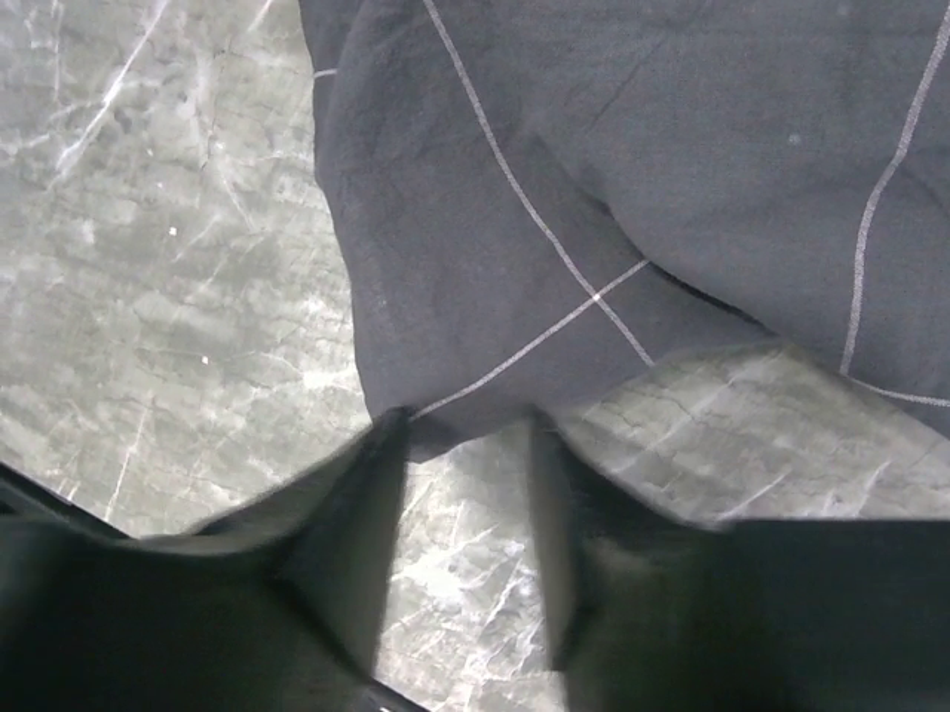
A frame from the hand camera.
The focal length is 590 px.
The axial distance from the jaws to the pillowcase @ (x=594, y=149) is 3.2 centimeters.
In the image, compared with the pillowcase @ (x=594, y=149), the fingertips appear lower.
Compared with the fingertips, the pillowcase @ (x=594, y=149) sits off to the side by 2.8 centimeters right.
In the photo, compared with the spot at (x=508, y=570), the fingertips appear higher.
